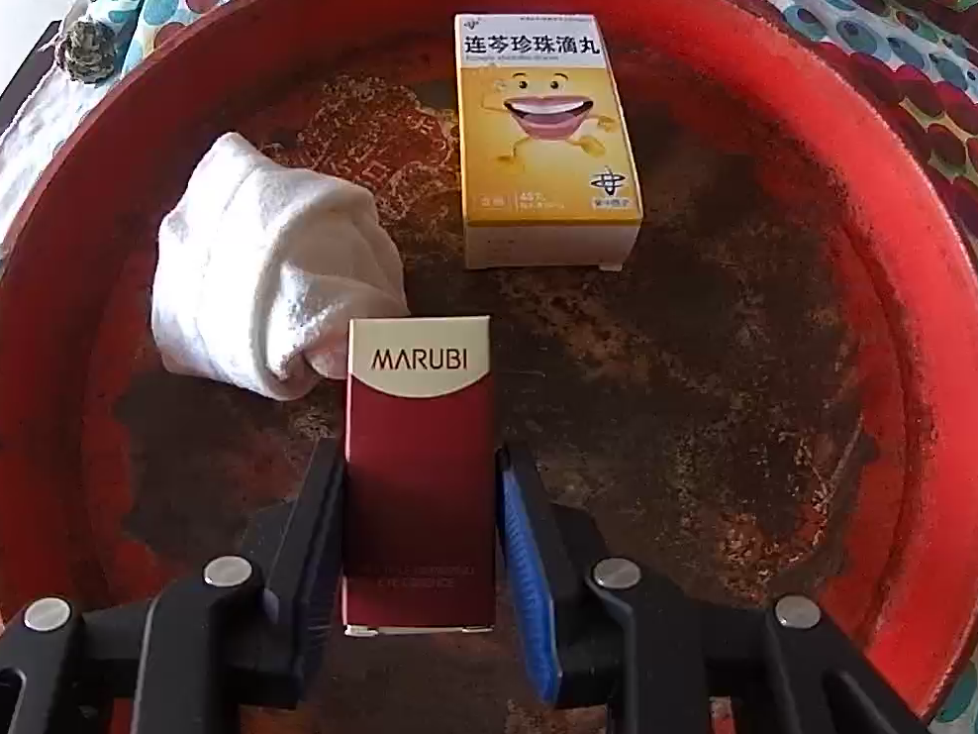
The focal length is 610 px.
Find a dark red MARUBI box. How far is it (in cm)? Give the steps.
Pixel: (422, 421)
Edge pixels: (346, 475), (494, 477)
Span in pixels = √((494 - 346)² + (477 - 475)²) = 148 px
Real span ≈ 2.8 cm
Distance = focal length × real span / span in pixels = 610 × 2.8 / 148 = 11.5 cm
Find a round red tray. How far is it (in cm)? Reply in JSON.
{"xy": [774, 407], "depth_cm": 16.6}
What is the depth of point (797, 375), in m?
0.169
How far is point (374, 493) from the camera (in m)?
0.110
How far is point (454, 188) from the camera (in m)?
0.205
